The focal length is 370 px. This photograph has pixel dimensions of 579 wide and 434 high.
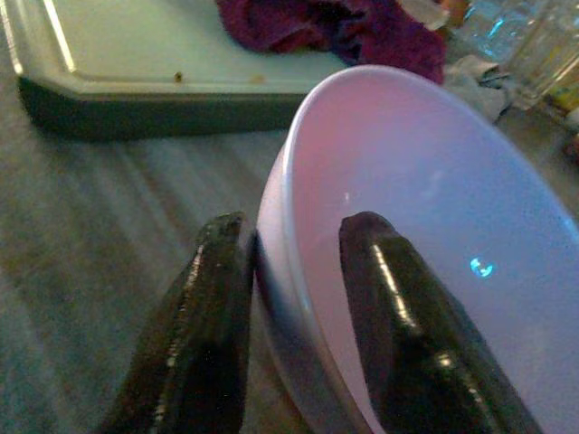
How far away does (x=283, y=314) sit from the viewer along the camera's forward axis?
8.2 cm

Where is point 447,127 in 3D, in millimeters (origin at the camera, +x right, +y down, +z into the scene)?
(71, -37, 165)

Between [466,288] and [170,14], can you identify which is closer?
[466,288]

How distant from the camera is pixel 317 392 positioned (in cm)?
7.8

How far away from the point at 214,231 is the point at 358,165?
0.093m

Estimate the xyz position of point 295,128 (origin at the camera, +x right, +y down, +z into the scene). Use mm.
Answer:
(2, -23, 102)

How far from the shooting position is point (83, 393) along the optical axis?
0.112 metres

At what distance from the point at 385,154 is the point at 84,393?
143 millimetres

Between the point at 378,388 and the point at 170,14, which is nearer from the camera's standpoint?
the point at 378,388

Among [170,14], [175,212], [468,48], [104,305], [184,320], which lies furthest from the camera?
[468,48]

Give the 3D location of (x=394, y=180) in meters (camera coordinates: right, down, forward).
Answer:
(0.049, -0.015, 0.172)

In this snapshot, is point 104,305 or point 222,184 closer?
point 104,305

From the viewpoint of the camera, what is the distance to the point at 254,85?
225 mm

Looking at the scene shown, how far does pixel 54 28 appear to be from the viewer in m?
0.197

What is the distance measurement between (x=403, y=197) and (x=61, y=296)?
14.7 centimetres

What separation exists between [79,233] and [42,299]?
2.9 cm

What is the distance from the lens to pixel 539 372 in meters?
0.158

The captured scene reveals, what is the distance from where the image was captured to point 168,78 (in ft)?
0.660

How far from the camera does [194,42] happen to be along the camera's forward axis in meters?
0.239

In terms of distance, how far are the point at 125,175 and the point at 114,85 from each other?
4.7cm

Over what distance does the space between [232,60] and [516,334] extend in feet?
0.723

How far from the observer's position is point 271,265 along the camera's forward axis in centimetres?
8.5

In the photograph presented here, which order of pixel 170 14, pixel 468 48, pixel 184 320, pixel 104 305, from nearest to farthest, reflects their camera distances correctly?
1. pixel 184 320
2. pixel 104 305
3. pixel 170 14
4. pixel 468 48
